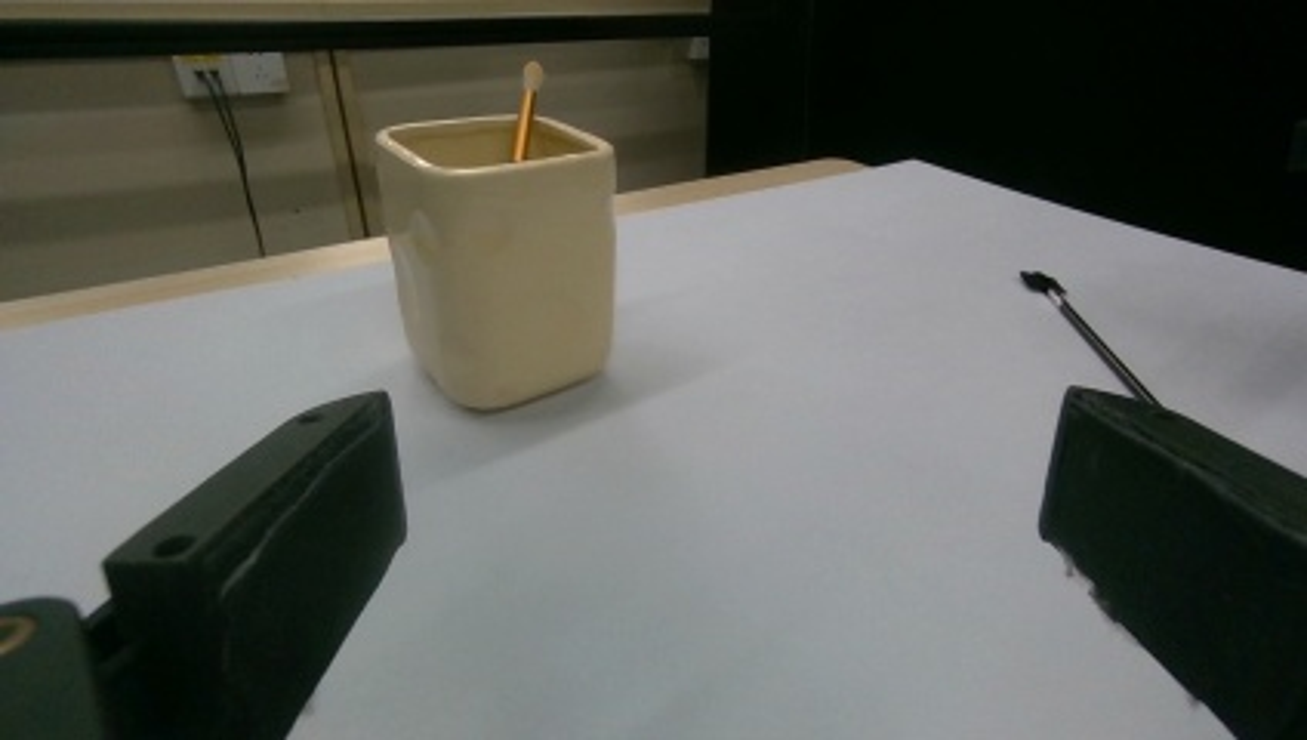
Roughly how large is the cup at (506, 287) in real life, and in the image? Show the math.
Physical span ~ 13.4 cm
Endpoints: (493, 119), (516, 402)
Apparent span = sqrt((516 - 493)**2 + (402 - 119)**2) = 284 px
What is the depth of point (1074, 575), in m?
0.24
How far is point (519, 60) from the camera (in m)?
1.54
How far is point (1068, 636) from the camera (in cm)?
21.4
